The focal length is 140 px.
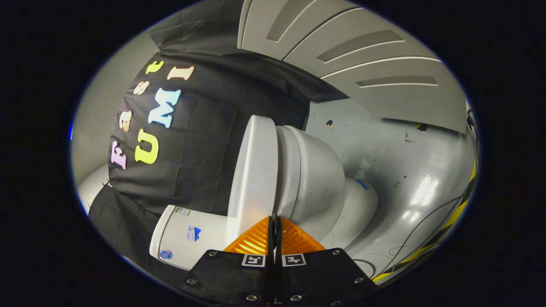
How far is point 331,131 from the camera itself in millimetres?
669

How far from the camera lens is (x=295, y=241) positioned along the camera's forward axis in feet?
0.302

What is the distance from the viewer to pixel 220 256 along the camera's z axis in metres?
0.063

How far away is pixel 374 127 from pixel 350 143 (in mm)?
138

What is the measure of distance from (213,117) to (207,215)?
2.476ft

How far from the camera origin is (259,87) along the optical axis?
894mm

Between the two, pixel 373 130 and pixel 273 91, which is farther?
pixel 273 91

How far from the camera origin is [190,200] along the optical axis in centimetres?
94.4

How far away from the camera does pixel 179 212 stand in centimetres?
37.0

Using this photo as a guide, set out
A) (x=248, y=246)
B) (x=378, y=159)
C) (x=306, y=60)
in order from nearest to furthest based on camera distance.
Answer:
(x=248, y=246)
(x=306, y=60)
(x=378, y=159)

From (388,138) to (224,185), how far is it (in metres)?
1.048

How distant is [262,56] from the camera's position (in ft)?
2.130

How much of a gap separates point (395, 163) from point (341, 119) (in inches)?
14.92

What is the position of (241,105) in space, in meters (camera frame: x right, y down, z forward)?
(-0.250, -0.436, 0.893)

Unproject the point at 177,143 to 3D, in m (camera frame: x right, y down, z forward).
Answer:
(-0.740, -0.138, 0.848)

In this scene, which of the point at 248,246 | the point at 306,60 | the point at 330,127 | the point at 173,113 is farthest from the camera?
the point at 173,113

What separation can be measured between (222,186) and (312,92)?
41.18 inches

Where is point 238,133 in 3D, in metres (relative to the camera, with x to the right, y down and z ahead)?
(-0.266, -0.204, 0.935)

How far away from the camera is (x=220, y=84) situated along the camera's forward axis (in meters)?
0.817

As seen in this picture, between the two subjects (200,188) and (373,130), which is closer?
(373,130)

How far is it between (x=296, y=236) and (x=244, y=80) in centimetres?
108.1

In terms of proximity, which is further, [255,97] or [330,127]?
[255,97]

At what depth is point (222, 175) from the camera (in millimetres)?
970
